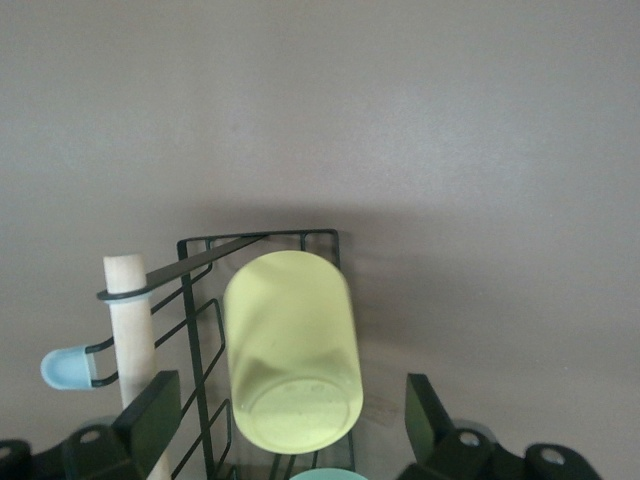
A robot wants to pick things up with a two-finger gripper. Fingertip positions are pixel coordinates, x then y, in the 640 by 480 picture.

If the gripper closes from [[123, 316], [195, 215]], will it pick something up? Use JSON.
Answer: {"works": false, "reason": "slips"}

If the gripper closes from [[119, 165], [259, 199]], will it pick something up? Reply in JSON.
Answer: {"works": false, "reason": "misses"}

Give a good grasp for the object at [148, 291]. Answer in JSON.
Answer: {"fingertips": [[116, 253], [209, 347]]}

